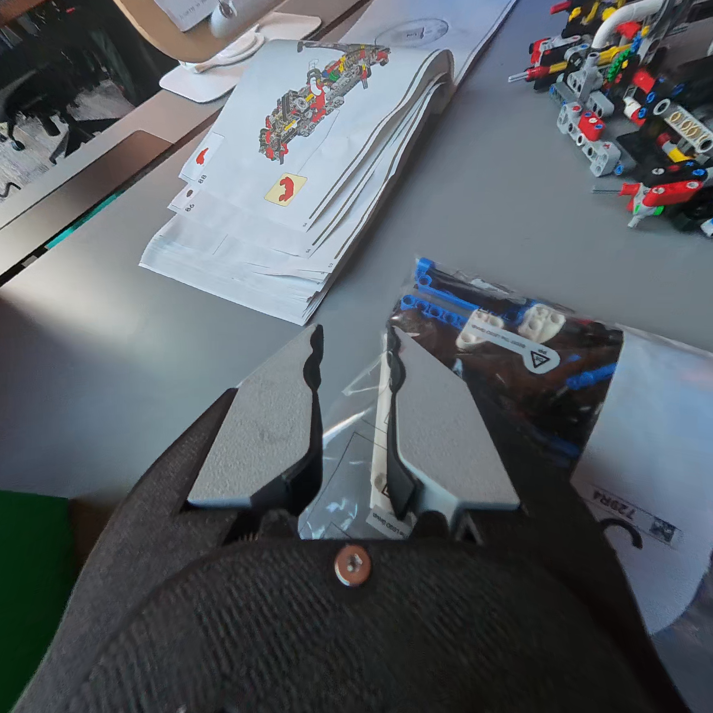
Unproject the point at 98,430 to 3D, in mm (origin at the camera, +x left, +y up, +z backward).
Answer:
(177, -51, -205)

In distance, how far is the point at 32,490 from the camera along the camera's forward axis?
0.195 metres

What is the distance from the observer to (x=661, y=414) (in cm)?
11.0

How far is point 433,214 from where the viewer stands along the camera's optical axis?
231 millimetres

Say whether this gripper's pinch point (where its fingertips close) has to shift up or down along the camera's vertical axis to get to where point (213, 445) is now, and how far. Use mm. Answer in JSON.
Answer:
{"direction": "down", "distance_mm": 37}

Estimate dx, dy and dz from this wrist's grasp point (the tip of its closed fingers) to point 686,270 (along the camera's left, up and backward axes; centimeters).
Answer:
(-19.0, 3.5, -2.0)

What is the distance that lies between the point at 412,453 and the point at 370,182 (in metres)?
0.228

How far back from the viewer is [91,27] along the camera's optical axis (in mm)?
1101

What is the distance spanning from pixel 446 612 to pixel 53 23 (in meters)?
1.887

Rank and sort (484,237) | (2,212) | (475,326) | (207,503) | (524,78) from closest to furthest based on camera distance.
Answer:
(207,503)
(475,326)
(484,237)
(524,78)
(2,212)

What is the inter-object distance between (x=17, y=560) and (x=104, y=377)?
0.120 meters

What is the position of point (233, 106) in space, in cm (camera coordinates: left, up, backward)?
(12.7, 25.8, -30.8)

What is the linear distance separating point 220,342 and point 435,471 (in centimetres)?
19.3

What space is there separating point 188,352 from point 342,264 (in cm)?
13.0

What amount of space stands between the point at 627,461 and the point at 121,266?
1.253 feet

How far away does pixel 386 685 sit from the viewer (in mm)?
38

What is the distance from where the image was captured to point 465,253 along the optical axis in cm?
20.9

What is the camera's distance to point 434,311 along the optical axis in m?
0.154

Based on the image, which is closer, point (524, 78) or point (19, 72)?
point (524, 78)

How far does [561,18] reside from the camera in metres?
0.312

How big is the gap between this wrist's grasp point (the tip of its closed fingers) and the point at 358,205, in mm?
129

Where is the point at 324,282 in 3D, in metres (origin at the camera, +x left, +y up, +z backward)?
(0.022, 0.052, -0.209)

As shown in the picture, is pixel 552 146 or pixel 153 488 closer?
pixel 153 488

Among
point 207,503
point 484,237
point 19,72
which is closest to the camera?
point 207,503

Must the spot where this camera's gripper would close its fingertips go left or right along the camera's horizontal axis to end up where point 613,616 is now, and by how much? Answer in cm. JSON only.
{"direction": "right", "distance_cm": 4.1}

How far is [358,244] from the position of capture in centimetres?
23.2

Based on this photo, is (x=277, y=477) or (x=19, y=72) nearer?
(x=277, y=477)
